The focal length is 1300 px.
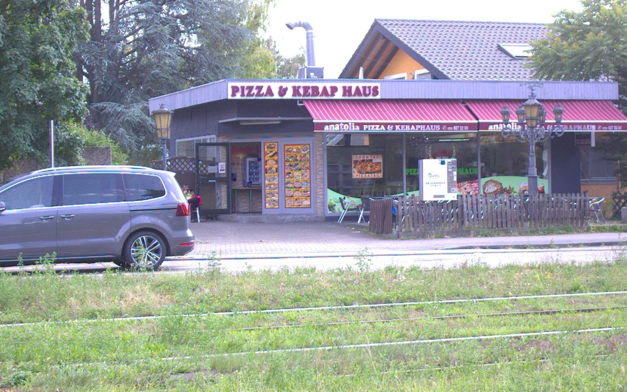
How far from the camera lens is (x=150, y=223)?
20717 millimetres

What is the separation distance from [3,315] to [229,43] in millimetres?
52636

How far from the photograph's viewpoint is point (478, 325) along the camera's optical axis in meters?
12.6

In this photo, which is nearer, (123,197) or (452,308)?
(452,308)

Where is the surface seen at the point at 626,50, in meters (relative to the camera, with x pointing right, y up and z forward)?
(9.21, 4.25, 38.16)

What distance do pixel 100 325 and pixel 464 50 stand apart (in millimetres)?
34947

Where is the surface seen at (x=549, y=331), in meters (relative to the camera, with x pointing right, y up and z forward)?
(2.18, -1.24, 11.98)

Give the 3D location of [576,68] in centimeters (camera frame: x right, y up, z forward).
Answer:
(801, 386, 3959)

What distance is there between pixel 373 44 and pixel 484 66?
6871 mm

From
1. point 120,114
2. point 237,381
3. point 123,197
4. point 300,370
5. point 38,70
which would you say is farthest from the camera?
point 120,114

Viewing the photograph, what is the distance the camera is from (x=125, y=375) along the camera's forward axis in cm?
913

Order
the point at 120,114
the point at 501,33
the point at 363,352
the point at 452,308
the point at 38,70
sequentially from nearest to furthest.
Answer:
the point at 363,352, the point at 452,308, the point at 38,70, the point at 501,33, the point at 120,114

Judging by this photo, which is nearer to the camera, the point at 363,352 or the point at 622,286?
the point at 363,352

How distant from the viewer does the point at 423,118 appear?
116 ft

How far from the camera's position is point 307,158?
37.3m

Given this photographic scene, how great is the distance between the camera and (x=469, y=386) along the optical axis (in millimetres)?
8429

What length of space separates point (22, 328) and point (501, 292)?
19.8ft

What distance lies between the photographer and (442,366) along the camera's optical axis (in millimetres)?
9277

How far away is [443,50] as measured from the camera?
46.1 m

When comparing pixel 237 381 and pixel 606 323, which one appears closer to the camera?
pixel 237 381

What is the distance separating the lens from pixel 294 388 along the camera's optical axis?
8.35 metres

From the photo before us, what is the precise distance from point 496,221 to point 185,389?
25.2 metres

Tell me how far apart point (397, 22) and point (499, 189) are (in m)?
12.6
